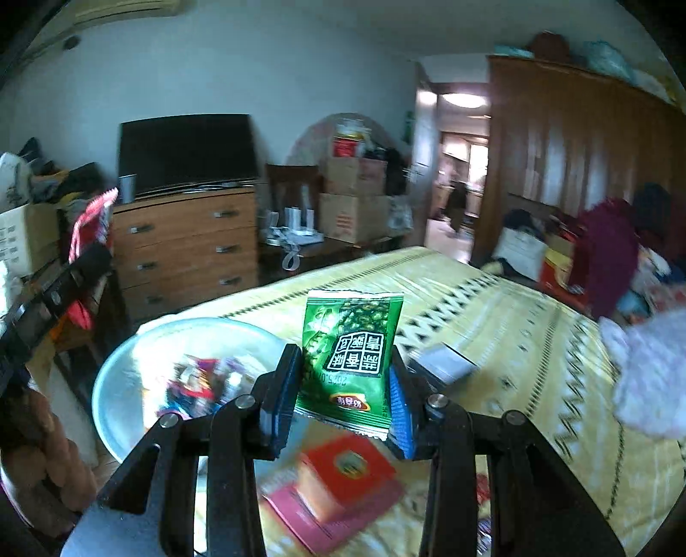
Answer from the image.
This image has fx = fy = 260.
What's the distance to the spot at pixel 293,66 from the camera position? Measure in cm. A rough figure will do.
roughly 140 centimetres
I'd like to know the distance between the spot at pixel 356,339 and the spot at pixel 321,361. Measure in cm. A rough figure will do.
roughly 2 centimetres
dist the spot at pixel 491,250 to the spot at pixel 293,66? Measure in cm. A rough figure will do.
roughly 209 centimetres
